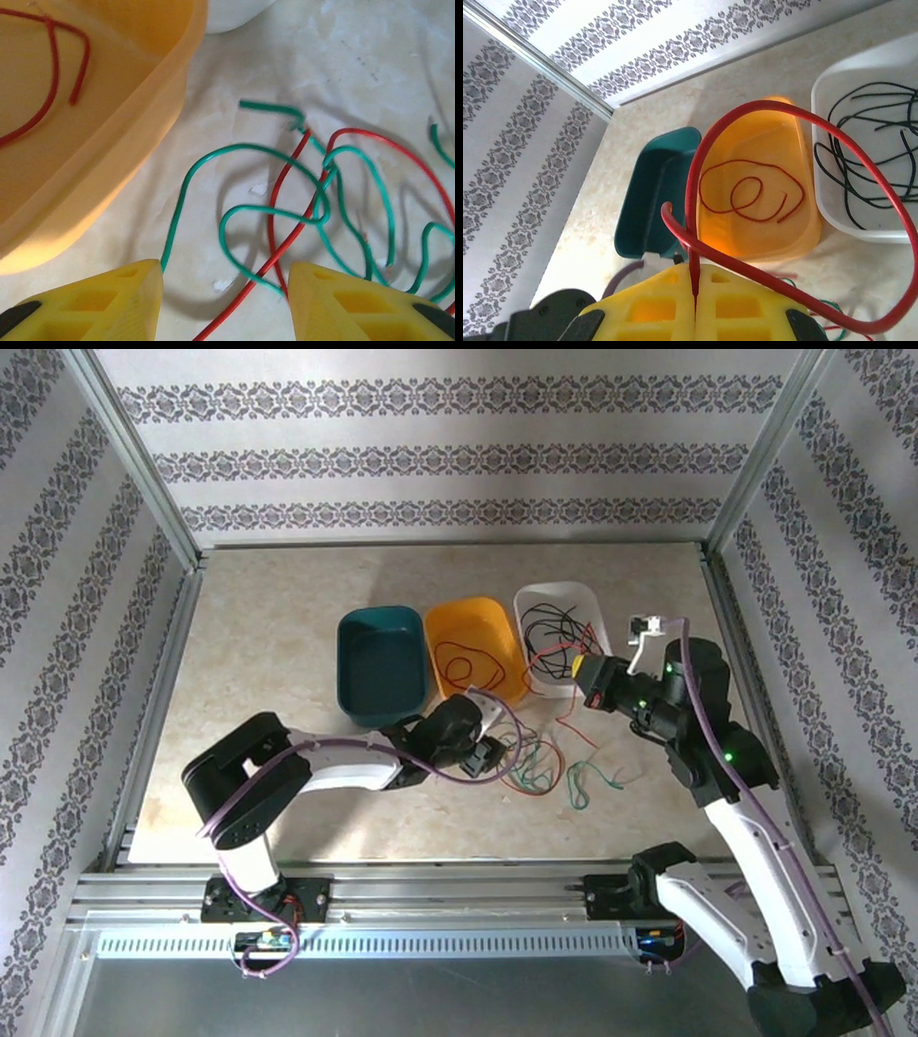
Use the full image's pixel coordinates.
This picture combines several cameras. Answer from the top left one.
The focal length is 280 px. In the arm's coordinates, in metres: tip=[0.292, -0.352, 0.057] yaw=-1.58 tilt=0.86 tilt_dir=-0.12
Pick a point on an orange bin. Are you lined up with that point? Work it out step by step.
Orange bin: pixel (142, 106)
Spot straight below the gripper: (213, 279)
Gap right in the image ≈ -0.029 m
Gap up in the image ≈ 0.048 m
Image right, in the arm's axes = (cos(yaw), sin(yaw)) = (cos(-1.58), sin(-1.58)) = (-0.009, -1.000)
Image up, in the arm's axes = (-sin(yaw), cos(yaw)) = (1.000, -0.009)
Move = gap right × image right + gap up × image up = -0.029 × (-0.009, -1.000) + 0.048 × (1.000, -0.009) = (0.048, 0.029) m
Goal = tip + move = (0.292, -0.352) + (0.048, 0.029) = (0.340, -0.323) m
Length of the move = √(0.048² + 0.029²) = 0.056 m
Lined up (within 0.02 m)? 0.056 ≥ 0.02, so no
